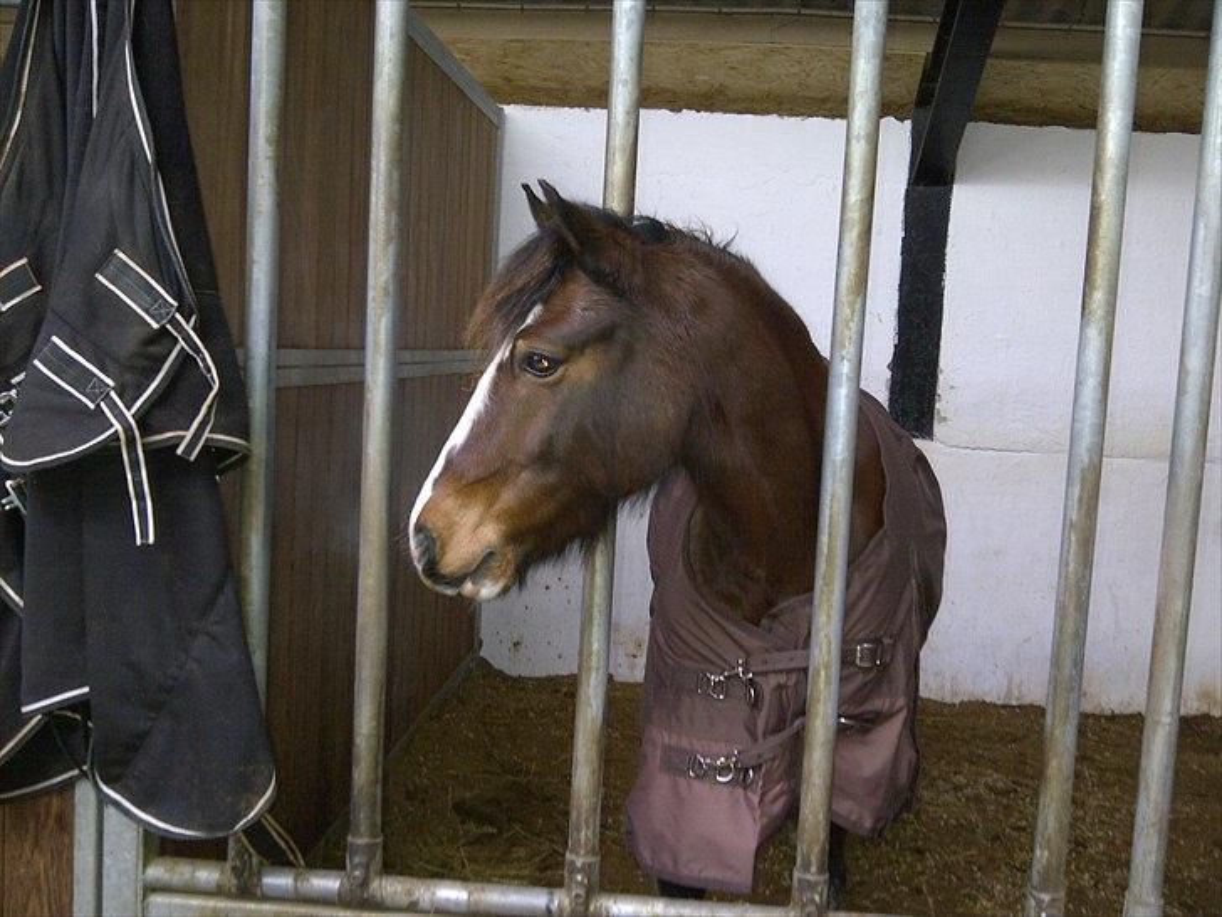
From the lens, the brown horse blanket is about 3.1 meters away.
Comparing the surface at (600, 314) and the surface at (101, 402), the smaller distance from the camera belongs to the surface at (101, 402).
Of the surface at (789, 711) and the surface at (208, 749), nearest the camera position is the surface at (208, 749).
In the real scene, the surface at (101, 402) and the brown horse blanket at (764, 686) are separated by 1.3 meters, point to point.
